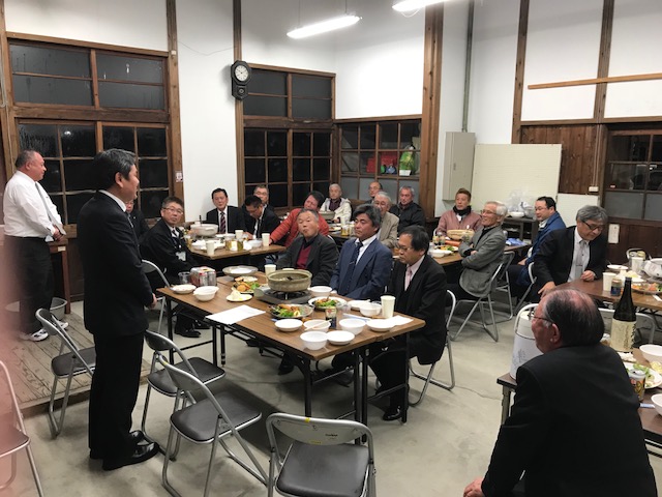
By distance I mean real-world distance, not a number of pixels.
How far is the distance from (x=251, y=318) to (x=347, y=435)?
1351 millimetres

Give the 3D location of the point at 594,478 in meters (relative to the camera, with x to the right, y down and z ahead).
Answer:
(0.78, 0.68, 1.53)

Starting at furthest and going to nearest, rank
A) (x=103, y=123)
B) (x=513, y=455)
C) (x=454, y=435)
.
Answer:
(x=103, y=123) > (x=454, y=435) > (x=513, y=455)

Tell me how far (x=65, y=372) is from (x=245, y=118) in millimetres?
5000

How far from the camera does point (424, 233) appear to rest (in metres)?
3.44

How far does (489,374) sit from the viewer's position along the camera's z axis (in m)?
4.14

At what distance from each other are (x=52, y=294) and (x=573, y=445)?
465 cm

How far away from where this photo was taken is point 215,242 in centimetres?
541

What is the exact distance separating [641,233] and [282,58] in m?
5.36

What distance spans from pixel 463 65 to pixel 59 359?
6395 mm

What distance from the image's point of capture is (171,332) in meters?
4.01

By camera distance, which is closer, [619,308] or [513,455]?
[513,455]

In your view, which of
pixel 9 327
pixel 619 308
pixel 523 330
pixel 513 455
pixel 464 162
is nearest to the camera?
pixel 9 327

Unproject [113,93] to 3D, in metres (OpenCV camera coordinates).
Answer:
(-2.59, -1.84, 6.17)

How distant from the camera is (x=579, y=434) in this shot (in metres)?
1.52

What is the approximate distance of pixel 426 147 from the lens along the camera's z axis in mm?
7234

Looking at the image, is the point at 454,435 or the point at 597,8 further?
the point at 597,8

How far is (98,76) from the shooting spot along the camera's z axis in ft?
19.8

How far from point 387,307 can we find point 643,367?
1343 mm

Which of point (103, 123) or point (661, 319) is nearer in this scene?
point (661, 319)

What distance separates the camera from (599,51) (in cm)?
620

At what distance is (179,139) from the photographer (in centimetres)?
673

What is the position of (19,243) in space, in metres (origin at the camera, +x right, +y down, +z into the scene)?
(-2.61, -0.04, 4.33)
